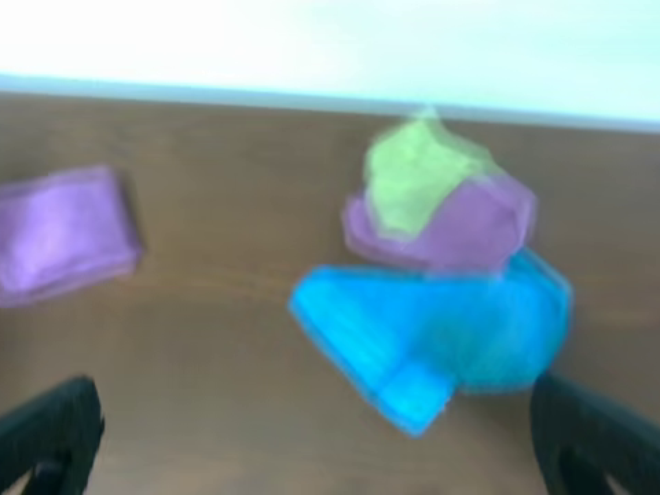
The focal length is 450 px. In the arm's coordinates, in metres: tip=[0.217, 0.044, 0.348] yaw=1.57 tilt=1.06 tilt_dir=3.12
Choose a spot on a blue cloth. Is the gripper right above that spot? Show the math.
Blue cloth: pixel (426, 337)
Going straight down, the gripper lands: below the image
Error right in the image ≈ 0.136 m
Error up in the image ≈ 0.176 m
Image right, in the arm's axes = (cos(yaw), sin(yaw)) = (cos(1.57), sin(1.57)) = (0.001, 1.000)
Image up, in the arm's axes = (-sin(yaw), cos(yaw)) = (-1.000, 0.001)
Move = error right × image right + error up × image up = 0.136 × (0.001, 1.000) + 0.176 × (-1.000, 0.001) = (-0.176, 0.136) m
Target = tip + move = (0.217, 0.044) + (-0.176, 0.136) = (0.041, 0.180) m
Length of the move = √((-0.176)² + 0.136²) = 0.222 m
Lined up (within 0.02 m)? 0.222 ≥ 0.02, so no
